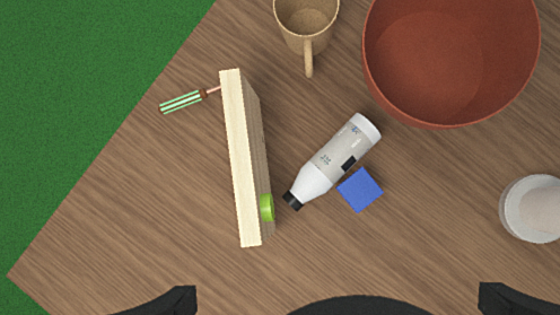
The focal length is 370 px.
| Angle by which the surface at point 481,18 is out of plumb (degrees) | 19° |
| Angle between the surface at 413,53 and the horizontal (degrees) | 0° |
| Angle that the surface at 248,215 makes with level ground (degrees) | 0° |
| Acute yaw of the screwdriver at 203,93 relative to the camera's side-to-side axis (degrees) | 20° |
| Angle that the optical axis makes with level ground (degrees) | 82° |
